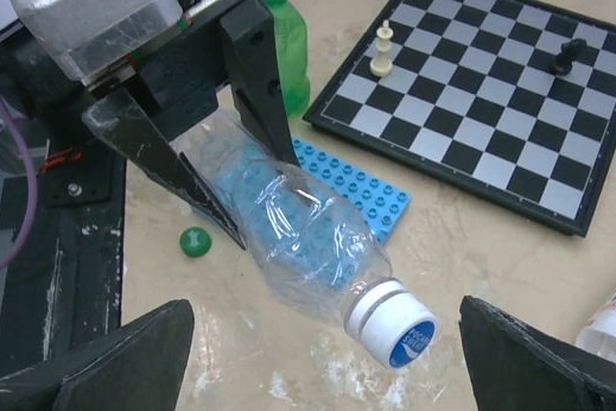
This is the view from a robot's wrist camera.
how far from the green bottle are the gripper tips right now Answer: 37.1cm.
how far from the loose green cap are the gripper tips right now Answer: 33.4cm.
